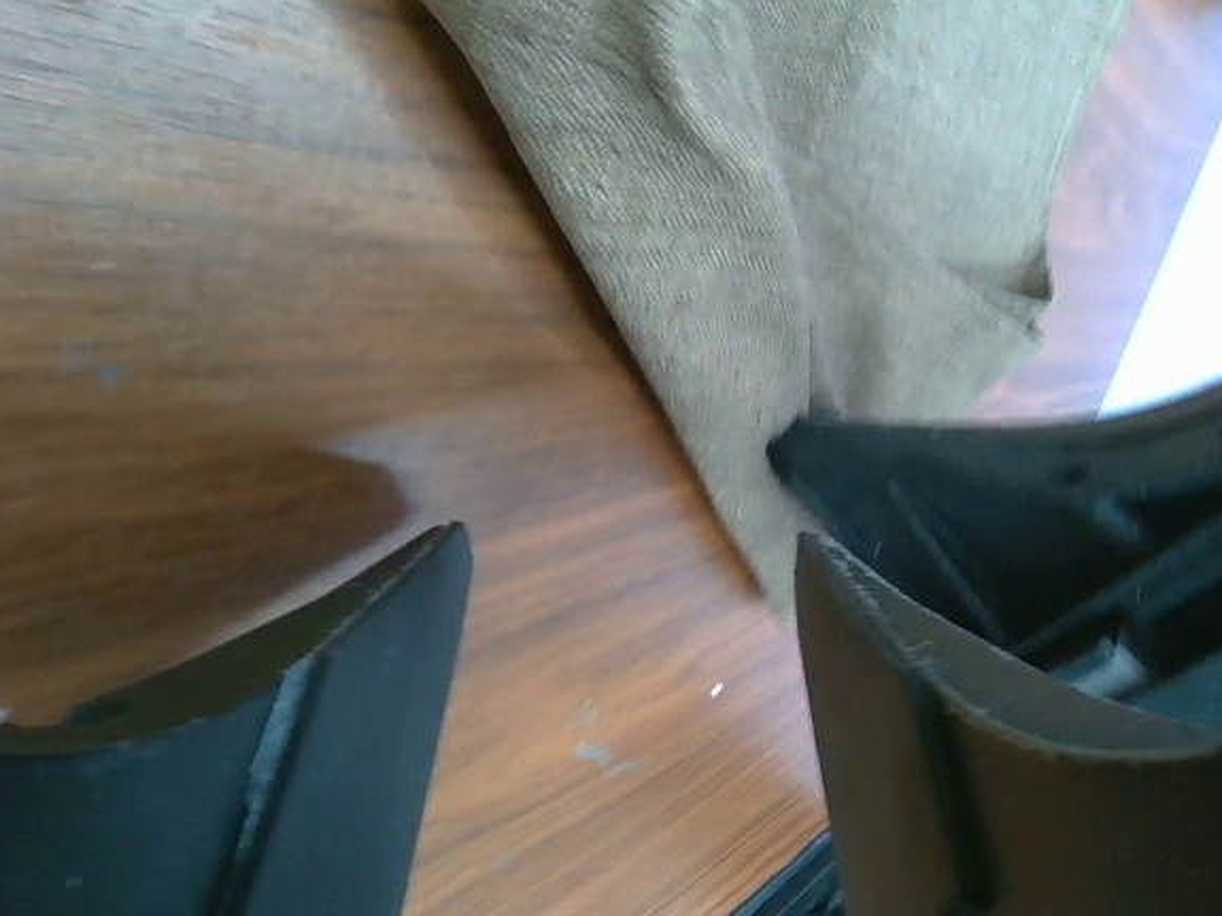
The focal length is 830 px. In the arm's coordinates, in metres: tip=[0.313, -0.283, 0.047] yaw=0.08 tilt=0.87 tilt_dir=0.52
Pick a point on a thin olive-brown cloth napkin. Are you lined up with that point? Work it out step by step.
Thin olive-brown cloth napkin: pixel (791, 109)
Where the gripper would land if lowered vertically: (505, 474)
Error right in the picture ≈ 0.081 m
Error up in the picture ≈ 0.063 m
Picture right, in the arm's axes = (cos(yaw), sin(yaw)) = (cos(0.08), sin(0.08)) = (0.997, 0.080)
Picture up, in the arm's axes = (-sin(yaw), cos(yaw)) = (-0.080, 0.997)
Move = error right × picture right + error up × picture up = 0.081 × (0.997, 0.080) + 0.063 × (-0.080, 0.997) = (0.076, 0.069) m
New position = tip + move = (0.313, -0.283) + (0.076, 0.069) = (0.389, -0.214) m
Distance to move = √(0.076² + 0.069²) = 0.103 m
Lined up (within 0.02 m)? 0.103 ≥ 0.02, so no
